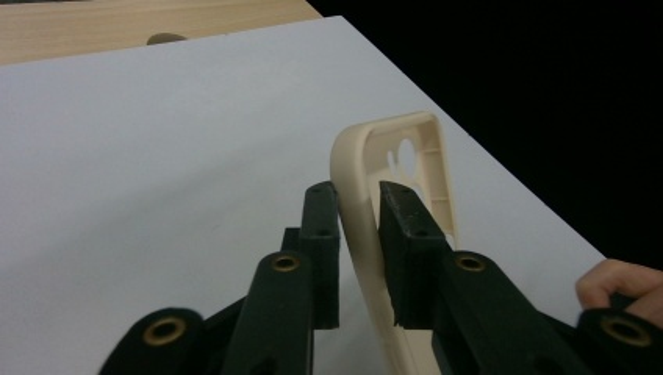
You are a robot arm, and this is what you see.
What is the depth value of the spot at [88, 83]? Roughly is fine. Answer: Looks like 26 centimeters.
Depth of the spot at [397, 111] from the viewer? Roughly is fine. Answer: About 40 centimeters from the camera.
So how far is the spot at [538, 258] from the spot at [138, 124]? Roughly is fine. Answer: They're about 40 centimeters apart.
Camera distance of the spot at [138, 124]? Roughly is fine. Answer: Roughly 26 centimeters.
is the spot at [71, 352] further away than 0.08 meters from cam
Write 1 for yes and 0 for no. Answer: 1
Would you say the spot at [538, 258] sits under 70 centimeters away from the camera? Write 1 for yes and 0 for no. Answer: 1
